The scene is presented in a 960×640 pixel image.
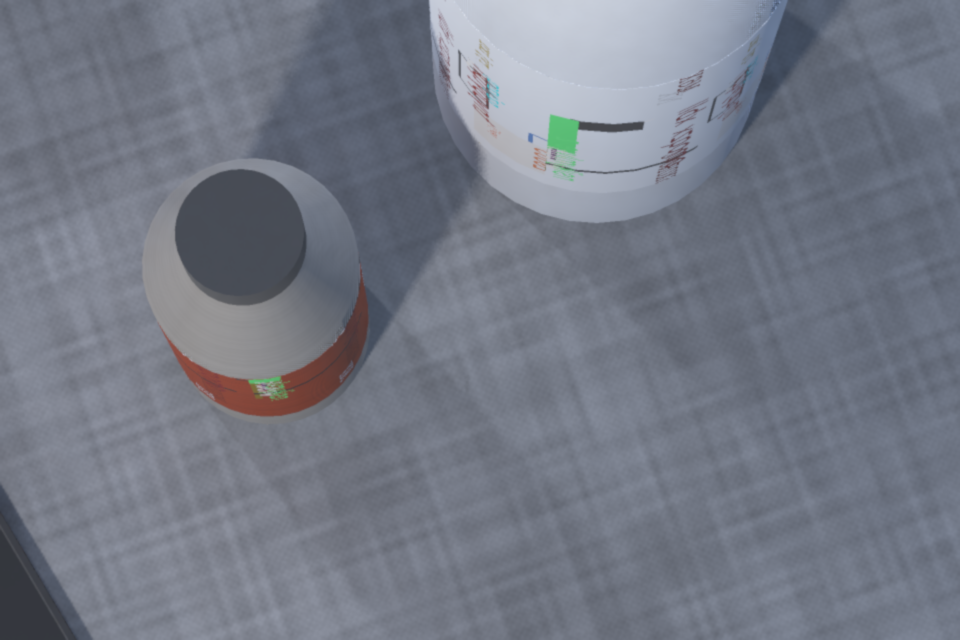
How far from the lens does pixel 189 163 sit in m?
0.960

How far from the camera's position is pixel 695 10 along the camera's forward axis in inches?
29.29

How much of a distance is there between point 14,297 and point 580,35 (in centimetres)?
24.8

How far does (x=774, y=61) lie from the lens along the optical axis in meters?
0.965

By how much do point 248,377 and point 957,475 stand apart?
202 mm

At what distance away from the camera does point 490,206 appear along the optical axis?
37.71 inches

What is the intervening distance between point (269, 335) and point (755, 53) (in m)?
0.133

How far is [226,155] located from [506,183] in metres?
0.078

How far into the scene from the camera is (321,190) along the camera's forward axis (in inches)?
33.92

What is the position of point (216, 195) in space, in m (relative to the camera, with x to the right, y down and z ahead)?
(-0.061, -0.029, 0.823)

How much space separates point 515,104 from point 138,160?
152 millimetres

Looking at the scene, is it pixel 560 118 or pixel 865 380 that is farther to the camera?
pixel 865 380

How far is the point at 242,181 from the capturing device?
2.703 feet

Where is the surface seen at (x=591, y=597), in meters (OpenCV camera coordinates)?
(0.030, 0.074, 0.940)

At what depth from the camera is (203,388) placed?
3.019ft

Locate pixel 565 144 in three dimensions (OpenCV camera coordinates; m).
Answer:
(0.021, -0.043, 0.867)

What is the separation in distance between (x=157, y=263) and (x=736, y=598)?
0.626ft

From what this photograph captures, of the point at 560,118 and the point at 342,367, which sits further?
the point at 342,367

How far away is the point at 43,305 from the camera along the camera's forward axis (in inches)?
37.53

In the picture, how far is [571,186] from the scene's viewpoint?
913 mm
